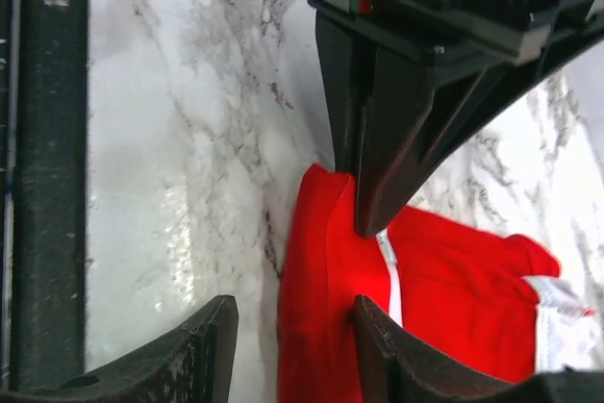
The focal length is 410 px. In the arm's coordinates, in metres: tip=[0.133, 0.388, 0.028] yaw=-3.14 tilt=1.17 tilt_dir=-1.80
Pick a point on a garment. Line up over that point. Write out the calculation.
Garment: pixel (475, 292)
Spot straight below the gripper: (294, 306)
Offset right in the picture ≈ 0.092 m
Offset up in the picture ≈ 0.010 m
Picture right, in the arm's axes = (cos(yaw), sin(yaw)) = (cos(-3.14), sin(-3.14)) = (-1.000, -0.002)
Picture up, in the arm's axes = (-sin(yaw), cos(yaw)) = (0.002, -1.000)
Move = offset right × picture right + offset up × picture up = 0.092 × (-1.000, -0.002) + 0.010 × (0.002, -1.000) = (-0.092, -0.010) m
Goal = tip + move = (0.133, 0.388) + (-0.092, -0.010) = (0.041, 0.378) m
Length of the move = √((-0.092)² + (-0.010)²) = 0.093 m
Lined up to begin with (within 0.02 m)? 0.093 ≥ 0.02, so no
